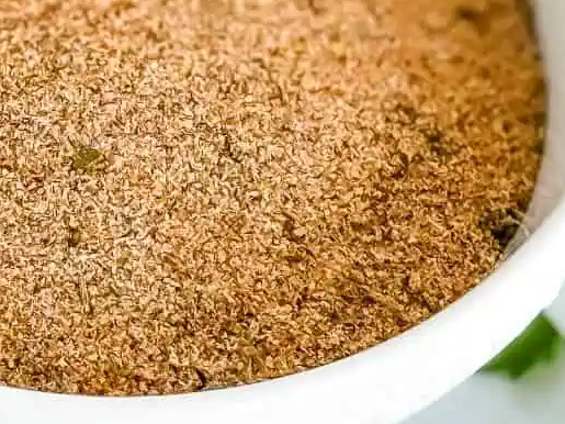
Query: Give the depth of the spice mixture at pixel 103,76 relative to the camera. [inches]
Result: 12.1 inches.
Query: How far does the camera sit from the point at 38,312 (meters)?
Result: 0.287 meters.
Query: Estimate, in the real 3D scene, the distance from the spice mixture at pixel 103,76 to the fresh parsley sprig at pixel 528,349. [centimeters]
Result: 6.1 centimeters.
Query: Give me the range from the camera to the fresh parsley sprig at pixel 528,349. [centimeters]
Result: 30.8 centimeters.
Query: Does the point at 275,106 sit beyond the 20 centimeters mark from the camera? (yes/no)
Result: Yes.
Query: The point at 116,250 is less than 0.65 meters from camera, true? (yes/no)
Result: Yes.
